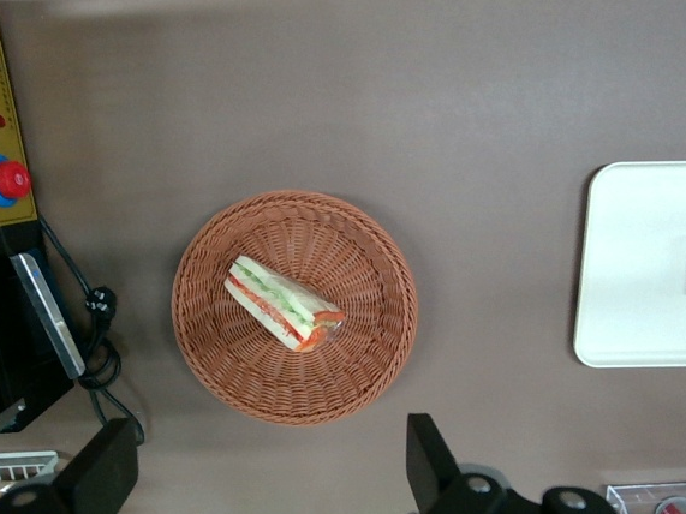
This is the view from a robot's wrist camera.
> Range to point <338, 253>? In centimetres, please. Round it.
Approx. 58 centimetres.
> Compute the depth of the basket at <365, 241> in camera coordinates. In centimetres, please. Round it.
Approx. 56 centimetres.
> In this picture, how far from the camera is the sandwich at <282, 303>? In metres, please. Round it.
Approx. 0.50 metres.
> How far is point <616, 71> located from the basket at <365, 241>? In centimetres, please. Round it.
Approx. 36 centimetres.
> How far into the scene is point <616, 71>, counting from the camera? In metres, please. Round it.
Approx. 0.56 metres.
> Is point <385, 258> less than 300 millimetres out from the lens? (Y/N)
N.
